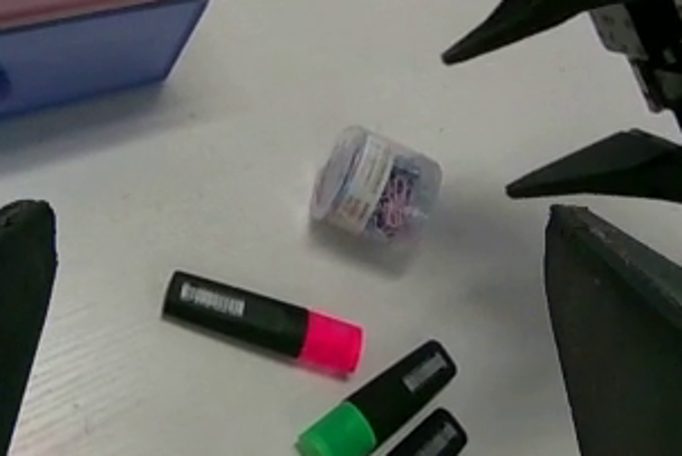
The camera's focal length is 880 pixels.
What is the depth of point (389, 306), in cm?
50.2
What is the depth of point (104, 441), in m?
0.393
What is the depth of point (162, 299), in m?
0.444
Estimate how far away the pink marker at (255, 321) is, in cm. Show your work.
Actual span ≈ 10.5 cm
Edges: (166, 293), (359, 354)
Span in pixels = √((359 - 166)² + (354 - 293)²) = 202 px
Depth = focal length · actual span / span in pixels = 880 · 10.5 / 202 = 45.7 cm
